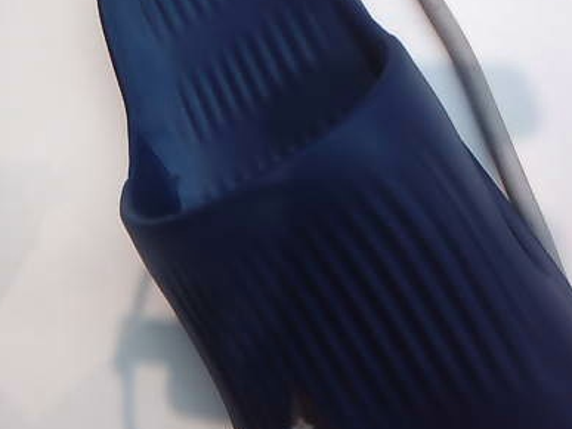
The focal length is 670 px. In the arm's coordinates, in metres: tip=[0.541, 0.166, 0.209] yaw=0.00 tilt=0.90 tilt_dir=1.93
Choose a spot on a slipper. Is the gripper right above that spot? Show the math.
Slipper: pixel (370, 302)
Where the gripper would land: (312, 372)
Error right in the image: about 0.018 m
Error up in the image: about 0.018 m
Image right, in the arm's axes = (cos(yaw), sin(yaw)) = (cos(0.00), sin(0.00)) = (1.000, 0.000)
Image up, in the arm's axes = (-sin(yaw), cos(yaw)) = (0.000, 1.000)
Move = error right * image right + error up * image up = 0.018 * (1.000, 0.000) + 0.018 * (0.000, 1.000) = (0.018, 0.018) m
Target = tip + move = (0.541, 0.166) + (0.018, 0.018) = (0.559, 0.184) m
Length of the move = sqrt(0.018^2 + 0.018^2) = 0.025 m
Lined up (within 0.02 m)? 0.025 >= 0.02, so no
